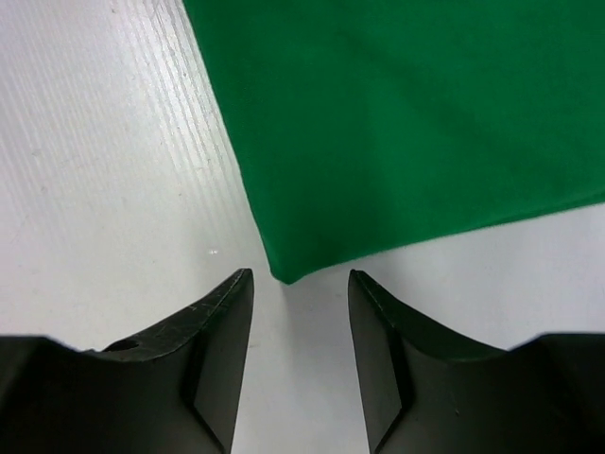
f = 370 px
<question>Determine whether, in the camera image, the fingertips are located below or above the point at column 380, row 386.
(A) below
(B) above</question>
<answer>B</answer>
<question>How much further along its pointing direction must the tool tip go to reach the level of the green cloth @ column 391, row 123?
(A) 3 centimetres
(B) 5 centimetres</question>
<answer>B</answer>
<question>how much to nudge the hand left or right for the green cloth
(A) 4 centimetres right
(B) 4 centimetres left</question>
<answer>A</answer>
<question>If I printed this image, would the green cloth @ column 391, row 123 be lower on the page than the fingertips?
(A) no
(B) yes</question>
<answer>A</answer>
